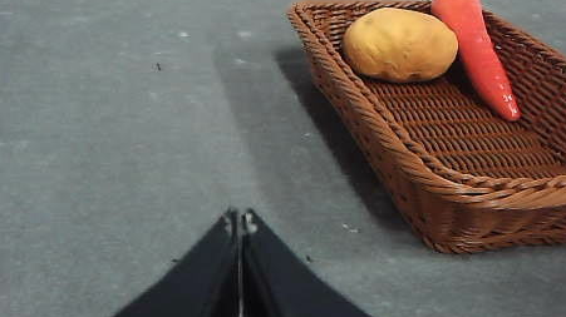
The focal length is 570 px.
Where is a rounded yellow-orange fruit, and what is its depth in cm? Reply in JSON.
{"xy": [394, 44], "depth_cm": 46.2}
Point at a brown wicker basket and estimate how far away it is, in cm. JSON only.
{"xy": [477, 181], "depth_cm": 27.5}
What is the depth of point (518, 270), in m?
0.32
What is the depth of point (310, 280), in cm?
9.5
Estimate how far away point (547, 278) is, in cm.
31.5
